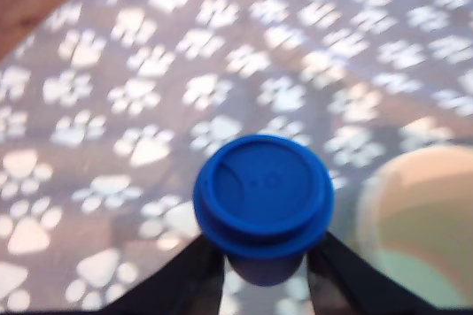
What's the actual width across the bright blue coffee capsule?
Approximately 3.3 cm

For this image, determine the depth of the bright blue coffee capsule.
Approximately 9.5 cm

